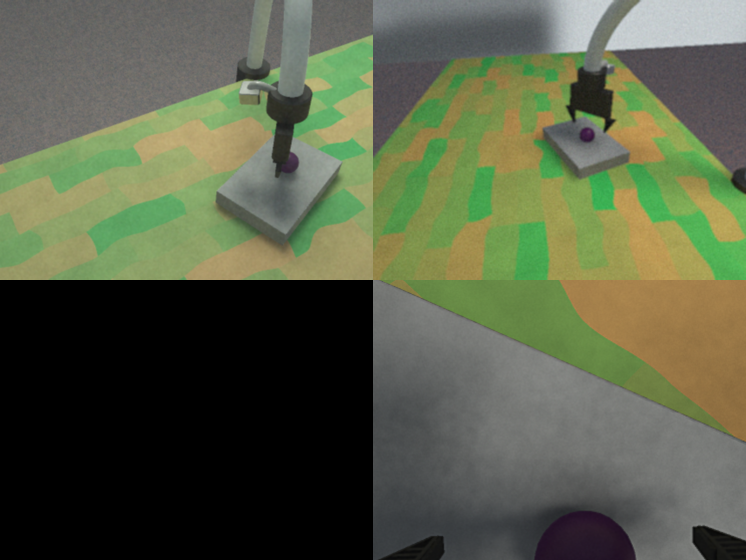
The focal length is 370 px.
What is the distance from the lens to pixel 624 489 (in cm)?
17.1

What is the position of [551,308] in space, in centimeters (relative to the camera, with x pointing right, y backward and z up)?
(-0.4, -19.2, 5.8)

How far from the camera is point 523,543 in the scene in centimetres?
17.6

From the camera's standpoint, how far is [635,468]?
16.9 centimetres

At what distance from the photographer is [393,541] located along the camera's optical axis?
0.579 ft

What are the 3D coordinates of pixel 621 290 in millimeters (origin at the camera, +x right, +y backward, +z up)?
(32, -190, 67)

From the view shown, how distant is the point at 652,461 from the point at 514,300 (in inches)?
4.21

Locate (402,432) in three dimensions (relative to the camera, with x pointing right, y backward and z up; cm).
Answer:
(-7.0, -16.7, -0.5)

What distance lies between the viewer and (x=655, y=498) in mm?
172

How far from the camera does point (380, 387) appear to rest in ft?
0.537

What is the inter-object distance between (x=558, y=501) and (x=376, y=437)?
8.7 cm

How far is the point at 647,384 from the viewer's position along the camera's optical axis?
0.198 meters

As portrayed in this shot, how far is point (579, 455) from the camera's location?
0.168 meters

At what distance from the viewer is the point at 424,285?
0.190 meters
